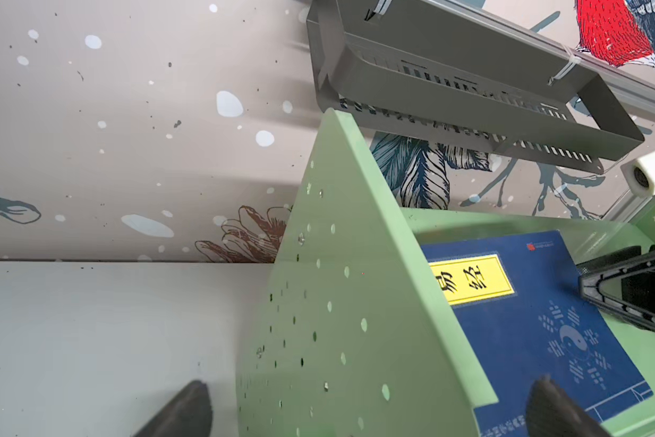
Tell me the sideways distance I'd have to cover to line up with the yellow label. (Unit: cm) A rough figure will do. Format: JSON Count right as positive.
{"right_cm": 8}

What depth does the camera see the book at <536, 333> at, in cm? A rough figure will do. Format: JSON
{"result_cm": 25}

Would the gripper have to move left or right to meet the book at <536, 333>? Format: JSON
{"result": "right"}

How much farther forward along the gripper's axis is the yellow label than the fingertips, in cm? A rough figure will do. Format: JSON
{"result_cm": 14}

